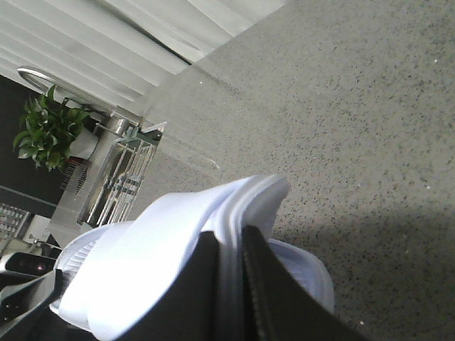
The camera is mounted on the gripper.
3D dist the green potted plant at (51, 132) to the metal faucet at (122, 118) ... 63 centimetres
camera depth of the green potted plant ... 157 centimetres
